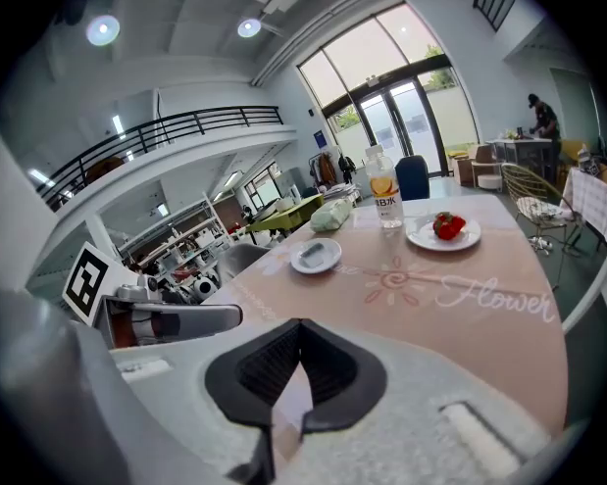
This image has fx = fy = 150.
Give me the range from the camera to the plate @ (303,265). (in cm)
35cm from the camera.
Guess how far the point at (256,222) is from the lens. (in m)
About 1.79m from the camera.
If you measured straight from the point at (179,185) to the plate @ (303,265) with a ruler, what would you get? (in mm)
Somewhere around 4505mm.
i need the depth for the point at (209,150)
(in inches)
Approximately 98in.
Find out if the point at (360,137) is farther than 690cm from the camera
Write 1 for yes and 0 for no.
0
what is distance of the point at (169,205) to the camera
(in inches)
I'd estimate 136in.
